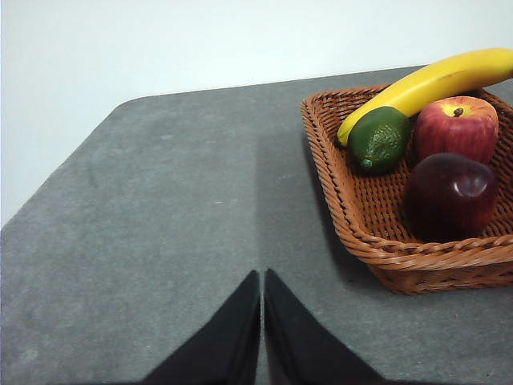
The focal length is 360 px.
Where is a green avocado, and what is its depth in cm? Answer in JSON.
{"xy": [377, 137], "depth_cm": 33.8}
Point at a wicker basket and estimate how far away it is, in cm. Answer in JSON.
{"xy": [344, 200], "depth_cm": 25.3}
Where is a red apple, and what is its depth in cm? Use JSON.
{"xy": [455, 129], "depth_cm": 30.4}
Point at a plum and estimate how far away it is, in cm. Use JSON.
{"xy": [450, 195], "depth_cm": 24.4}
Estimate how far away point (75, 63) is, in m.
0.673
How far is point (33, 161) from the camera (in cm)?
76.9
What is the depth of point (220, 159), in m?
0.458
